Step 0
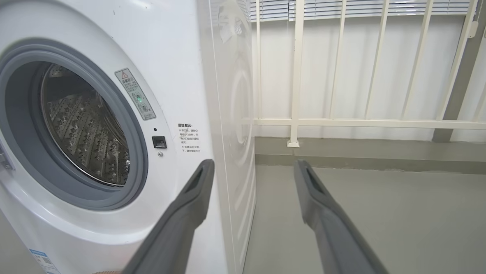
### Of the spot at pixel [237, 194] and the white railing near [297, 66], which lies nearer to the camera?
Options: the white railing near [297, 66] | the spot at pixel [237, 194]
the spot at pixel [237, 194]

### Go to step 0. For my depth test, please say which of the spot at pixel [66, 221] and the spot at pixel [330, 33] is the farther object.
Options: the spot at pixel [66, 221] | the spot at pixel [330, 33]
the spot at pixel [330, 33]

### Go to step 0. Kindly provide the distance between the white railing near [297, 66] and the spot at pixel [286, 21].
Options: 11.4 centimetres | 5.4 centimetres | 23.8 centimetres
23.8 centimetres

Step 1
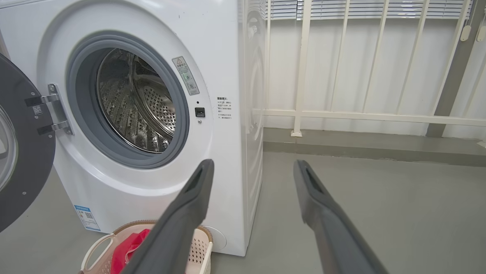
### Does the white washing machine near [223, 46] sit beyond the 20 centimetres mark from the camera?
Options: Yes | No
Yes

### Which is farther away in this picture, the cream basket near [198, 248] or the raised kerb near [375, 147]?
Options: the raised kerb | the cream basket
the raised kerb

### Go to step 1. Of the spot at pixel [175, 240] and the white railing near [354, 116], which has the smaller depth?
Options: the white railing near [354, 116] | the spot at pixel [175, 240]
the spot at pixel [175, 240]

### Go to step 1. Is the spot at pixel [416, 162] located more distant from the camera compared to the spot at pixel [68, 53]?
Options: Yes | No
Yes

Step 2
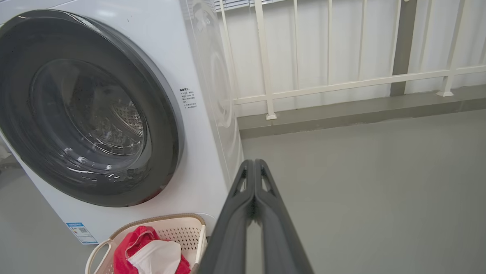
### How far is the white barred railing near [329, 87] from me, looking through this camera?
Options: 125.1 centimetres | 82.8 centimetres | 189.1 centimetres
125.1 centimetres

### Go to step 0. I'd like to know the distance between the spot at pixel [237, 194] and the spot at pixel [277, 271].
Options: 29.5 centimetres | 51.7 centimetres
29.5 centimetres

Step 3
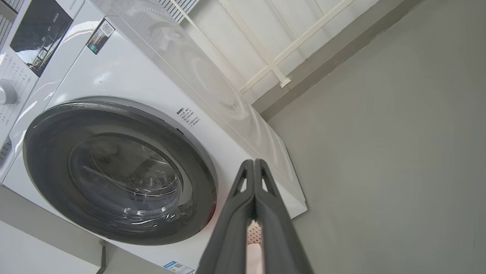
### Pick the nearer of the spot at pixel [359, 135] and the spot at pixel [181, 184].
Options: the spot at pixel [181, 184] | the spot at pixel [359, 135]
the spot at pixel [181, 184]

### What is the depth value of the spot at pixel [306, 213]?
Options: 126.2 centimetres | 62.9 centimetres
62.9 centimetres

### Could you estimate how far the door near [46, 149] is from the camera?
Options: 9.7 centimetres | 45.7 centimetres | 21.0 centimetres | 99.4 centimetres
45.7 centimetres

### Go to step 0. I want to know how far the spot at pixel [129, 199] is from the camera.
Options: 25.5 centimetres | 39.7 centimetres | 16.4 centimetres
39.7 centimetres

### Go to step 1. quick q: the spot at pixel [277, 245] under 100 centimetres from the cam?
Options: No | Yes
Yes

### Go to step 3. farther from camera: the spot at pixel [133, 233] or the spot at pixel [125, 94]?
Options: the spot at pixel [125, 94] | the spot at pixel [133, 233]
the spot at pixel [133, 233]

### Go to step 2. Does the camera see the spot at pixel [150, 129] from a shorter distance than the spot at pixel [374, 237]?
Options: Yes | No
Yes

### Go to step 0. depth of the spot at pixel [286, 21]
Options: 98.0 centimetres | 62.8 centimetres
98.0 centimetres

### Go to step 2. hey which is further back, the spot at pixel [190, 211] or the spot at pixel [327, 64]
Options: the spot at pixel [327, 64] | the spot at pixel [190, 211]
the spot at pixel [327, 64]

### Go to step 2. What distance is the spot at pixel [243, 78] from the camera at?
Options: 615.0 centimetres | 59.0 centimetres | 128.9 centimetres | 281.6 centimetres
128.9 centimetres

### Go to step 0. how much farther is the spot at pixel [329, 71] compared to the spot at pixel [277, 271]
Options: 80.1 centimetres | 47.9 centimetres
47.9 centimetres

